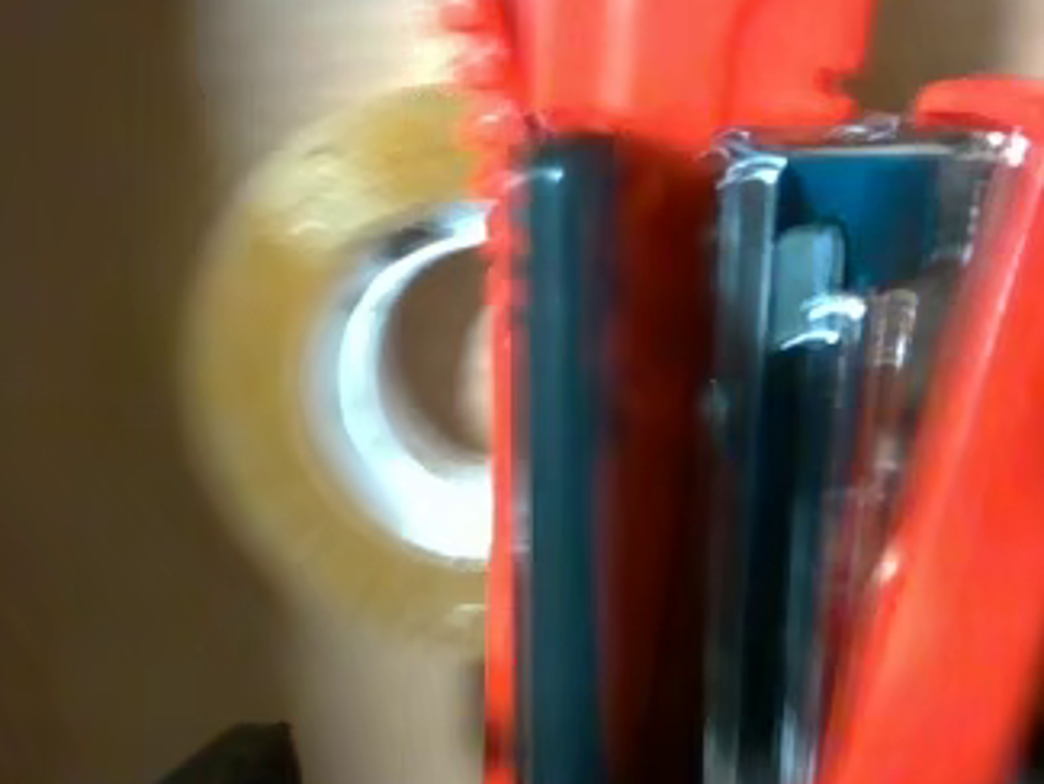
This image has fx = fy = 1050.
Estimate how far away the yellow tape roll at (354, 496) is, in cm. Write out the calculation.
Real size ~ 3.2 cm
Opposite edges: (184, 377), (457, 367)
Apparent size = sqrt((457 - 184)**2 + (377 - 367)**2) = 273 px
Distance from the camera = focal length * real size / apparent size = 1050 * 3.2 / 273 = 12.3 cm
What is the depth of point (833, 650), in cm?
6.4
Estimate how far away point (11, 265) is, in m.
0.117
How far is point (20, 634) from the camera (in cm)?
13.0
